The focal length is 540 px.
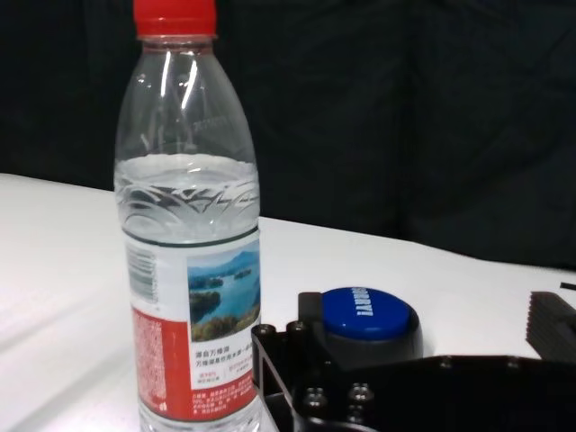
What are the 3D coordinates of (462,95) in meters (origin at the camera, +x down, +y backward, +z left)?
(-0.122, -0.523, -0.158)

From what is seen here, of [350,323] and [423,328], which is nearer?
[350,323]

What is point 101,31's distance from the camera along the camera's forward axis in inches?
25.13

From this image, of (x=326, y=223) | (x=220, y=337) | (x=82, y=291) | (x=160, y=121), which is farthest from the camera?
(x=326, y=223)

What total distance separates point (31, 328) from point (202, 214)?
256 millimetres

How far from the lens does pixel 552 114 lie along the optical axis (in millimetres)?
492

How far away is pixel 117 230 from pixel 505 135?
41.7 centimetres

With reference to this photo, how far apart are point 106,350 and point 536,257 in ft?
1.319

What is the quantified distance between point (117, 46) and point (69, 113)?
125 mm

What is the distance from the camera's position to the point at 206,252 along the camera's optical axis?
0.749 feet

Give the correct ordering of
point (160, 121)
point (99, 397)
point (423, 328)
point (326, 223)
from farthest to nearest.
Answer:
1. point (326, 223)
2. point (423, 328)
3. point (99, 397)
4. point (160, 121)

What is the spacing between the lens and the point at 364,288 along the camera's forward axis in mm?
390

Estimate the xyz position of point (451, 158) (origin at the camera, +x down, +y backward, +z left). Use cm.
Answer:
(-6.5, -55.0, -15.6)

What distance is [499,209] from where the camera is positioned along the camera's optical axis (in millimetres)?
538

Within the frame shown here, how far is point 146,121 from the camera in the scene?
0.220 metres

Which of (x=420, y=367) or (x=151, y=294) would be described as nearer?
(x=420, y=367)

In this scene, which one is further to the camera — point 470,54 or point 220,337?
point 470,54

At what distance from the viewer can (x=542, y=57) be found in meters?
0.480

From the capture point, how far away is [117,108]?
0.674 meters

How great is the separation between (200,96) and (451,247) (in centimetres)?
41.3

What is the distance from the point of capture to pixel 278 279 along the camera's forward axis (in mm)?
499

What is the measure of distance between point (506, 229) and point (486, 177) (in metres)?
0.055

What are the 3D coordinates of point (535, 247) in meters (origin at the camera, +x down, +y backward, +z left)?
(0.024, -0.533, -0.233)
